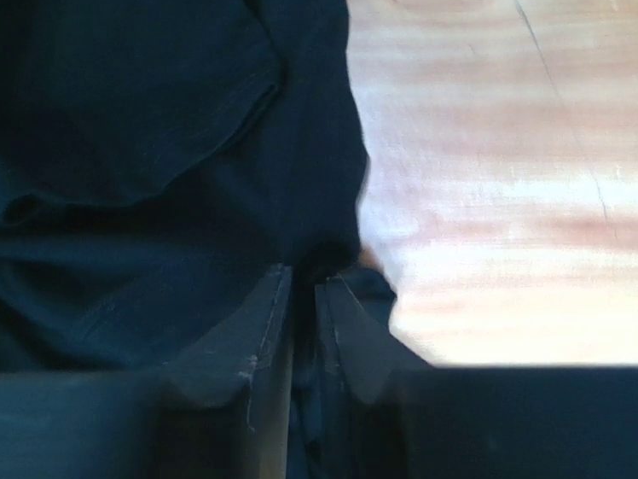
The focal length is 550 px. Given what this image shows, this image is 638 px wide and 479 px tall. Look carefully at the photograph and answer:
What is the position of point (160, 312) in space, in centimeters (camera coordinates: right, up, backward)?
(-6.7, -3.1, -23.1)

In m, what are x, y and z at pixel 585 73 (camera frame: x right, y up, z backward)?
(0.117, 0.073, -0.240)

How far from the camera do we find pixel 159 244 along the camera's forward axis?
22.6 centimetres

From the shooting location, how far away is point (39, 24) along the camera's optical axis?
208 millimetres

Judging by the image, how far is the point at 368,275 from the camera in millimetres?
257

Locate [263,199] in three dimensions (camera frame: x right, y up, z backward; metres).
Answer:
(-0.024, 0.017, -0.231)

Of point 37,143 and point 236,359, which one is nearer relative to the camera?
point 236,359

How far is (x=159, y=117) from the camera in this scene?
21.9 centimetres

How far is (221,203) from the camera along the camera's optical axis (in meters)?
0.230

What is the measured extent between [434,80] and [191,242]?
0.124 meters

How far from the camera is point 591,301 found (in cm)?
27.8

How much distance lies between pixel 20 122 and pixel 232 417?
8.05 inches

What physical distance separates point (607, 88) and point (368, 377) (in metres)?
0.224

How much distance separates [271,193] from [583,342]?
179mm

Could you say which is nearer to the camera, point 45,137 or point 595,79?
point 45,137

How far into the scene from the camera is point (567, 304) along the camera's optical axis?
27.7cm

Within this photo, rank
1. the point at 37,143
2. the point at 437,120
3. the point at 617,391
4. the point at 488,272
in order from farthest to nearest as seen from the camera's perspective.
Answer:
the point at 488,272, the point at 437,120, the point at 37,143, the point at 617,391

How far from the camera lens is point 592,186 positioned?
0.258 m

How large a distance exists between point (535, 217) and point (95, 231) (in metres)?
0.196

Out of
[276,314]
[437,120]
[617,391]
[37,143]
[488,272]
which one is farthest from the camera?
[488,272]

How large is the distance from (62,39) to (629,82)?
242 millimetres

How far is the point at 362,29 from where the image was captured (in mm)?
224

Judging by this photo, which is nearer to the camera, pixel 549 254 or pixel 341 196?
pixel 341 196
